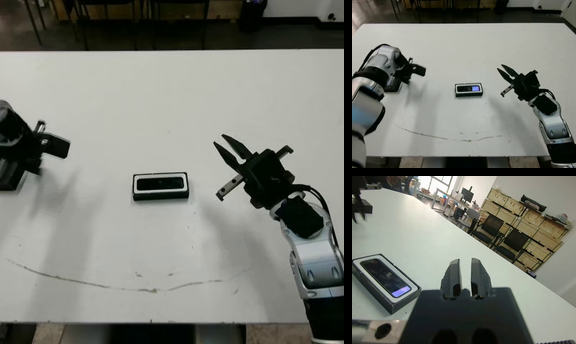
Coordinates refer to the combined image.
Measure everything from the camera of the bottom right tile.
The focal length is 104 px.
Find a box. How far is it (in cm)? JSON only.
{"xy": [404, 302], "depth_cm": 15.6}
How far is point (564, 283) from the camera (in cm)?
212.7
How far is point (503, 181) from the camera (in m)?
2.666
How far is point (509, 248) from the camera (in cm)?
247.8
